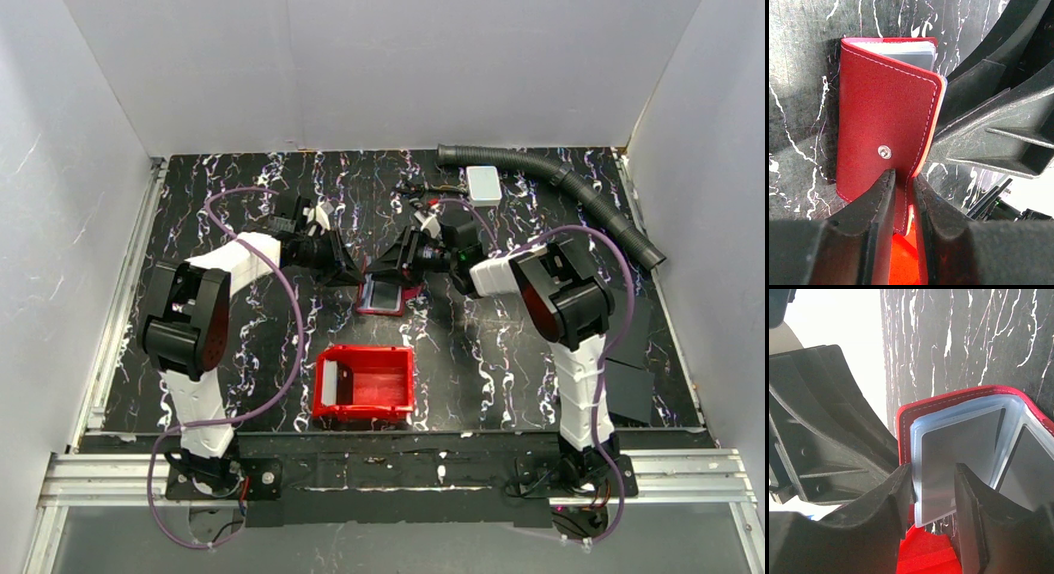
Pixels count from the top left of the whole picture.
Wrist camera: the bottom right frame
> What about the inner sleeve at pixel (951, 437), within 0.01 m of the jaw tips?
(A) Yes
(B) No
(B)
